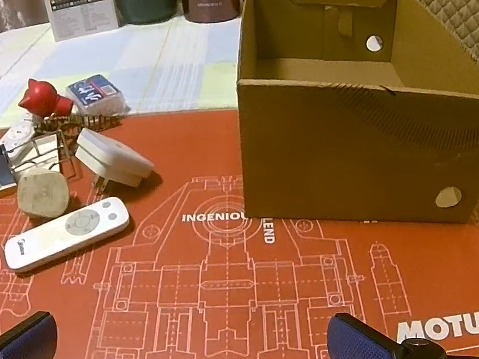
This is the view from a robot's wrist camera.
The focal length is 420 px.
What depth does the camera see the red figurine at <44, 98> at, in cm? 48.8 cm
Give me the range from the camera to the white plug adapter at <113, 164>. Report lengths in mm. 375 mm
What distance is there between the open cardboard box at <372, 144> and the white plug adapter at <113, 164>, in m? 0.223 m
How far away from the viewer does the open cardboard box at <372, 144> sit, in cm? 28.7 cm
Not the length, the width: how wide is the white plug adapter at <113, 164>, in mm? 38 mm
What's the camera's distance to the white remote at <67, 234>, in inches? 14.1 in
